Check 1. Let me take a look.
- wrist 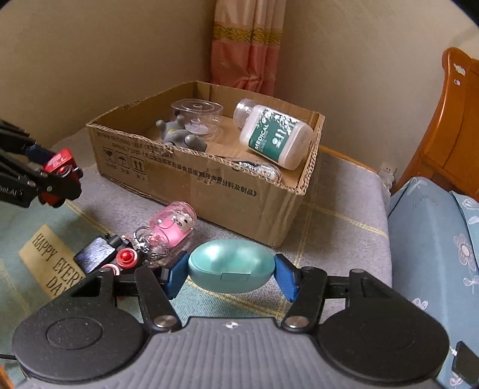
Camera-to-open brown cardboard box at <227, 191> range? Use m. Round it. about 0.19 m
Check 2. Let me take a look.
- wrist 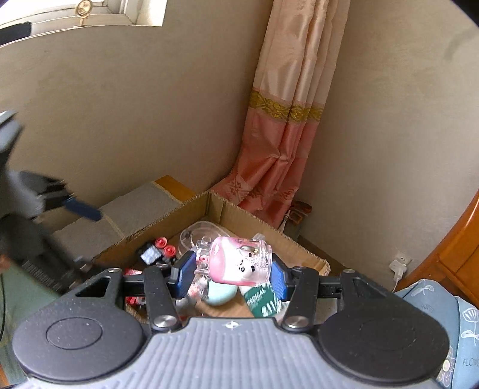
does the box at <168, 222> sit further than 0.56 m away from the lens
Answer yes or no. no
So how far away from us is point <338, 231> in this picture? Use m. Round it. about 0.99 m
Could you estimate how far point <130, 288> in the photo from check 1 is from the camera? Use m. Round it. about 0.09 m
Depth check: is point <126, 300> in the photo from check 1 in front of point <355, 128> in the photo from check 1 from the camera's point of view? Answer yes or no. yes
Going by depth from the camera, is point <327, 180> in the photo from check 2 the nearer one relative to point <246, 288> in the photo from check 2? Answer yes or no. no
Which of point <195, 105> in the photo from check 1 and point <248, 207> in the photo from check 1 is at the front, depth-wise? point <248, 207> in the photo from check 1
